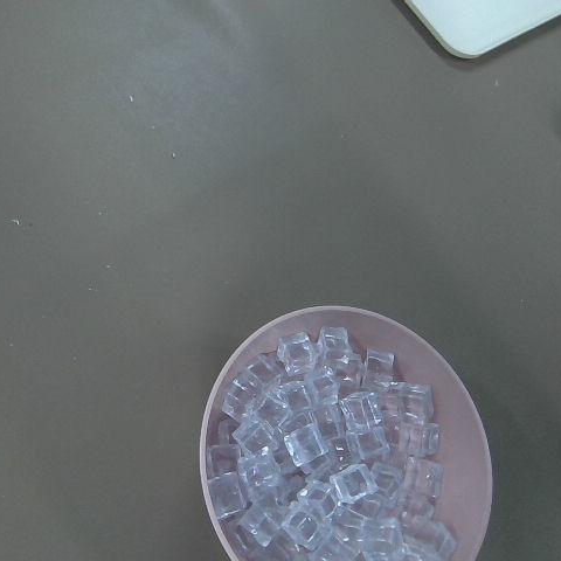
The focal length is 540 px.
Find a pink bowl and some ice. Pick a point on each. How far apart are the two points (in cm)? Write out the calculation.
Pink bowl: at (463, 507), depth ≈ 36.8 cm
Ice: at (297, 351), depth ≈ 40.2 cm
Difference in the image plane ≈ 14.8 cm
Depth difference = 40.2 - 36.8 = 3.4 cm
Distance = √(difference in the image plane² + depth difference²) = √(14.8² + 3.4²) = 15.2 cm
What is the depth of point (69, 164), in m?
0.487
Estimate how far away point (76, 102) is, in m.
0.510
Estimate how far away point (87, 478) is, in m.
0.402
